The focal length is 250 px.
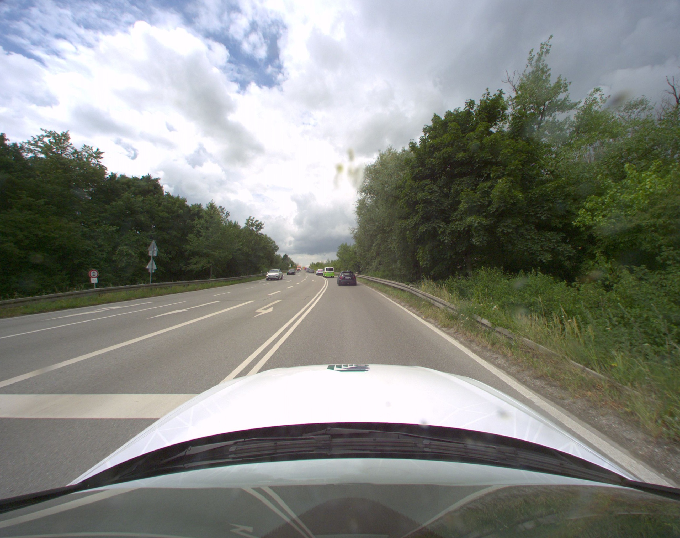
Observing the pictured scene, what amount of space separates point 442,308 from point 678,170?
283 inches

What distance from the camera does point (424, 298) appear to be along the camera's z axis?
9285mm

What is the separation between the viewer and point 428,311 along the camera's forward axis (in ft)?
26.2

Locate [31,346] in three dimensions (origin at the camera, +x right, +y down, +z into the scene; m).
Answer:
(-6.66, 1.65, 5.41)

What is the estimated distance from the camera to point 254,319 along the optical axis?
318 inches

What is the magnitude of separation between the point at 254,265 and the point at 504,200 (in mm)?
46119

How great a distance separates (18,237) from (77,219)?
714 centimetres

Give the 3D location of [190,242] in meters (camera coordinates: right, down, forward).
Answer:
(-19.66, -3.19, 32.51)

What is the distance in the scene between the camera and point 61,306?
11.1 metres

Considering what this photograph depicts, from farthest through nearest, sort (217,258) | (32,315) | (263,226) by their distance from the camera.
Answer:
(263,226)
(217,258)
(32,315)

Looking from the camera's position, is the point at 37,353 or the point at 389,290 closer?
the point at 37,353

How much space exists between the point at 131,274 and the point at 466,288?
3130 centimetres

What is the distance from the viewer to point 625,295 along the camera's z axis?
5035mm

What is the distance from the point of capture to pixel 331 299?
1352cm

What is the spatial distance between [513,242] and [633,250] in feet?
19.8

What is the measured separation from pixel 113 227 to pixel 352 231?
2707 cm

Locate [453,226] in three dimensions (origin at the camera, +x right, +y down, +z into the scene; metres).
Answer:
(5.31, -1.99, 12.42)

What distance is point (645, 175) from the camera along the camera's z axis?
25.0 ft

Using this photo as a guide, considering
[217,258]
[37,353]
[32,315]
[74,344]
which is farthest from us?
[217,258]

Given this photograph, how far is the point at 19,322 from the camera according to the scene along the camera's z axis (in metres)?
8.24

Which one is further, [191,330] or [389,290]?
[389,290]

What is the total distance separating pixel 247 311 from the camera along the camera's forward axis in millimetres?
9563

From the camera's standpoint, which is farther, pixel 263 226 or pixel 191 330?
pixel 263 226
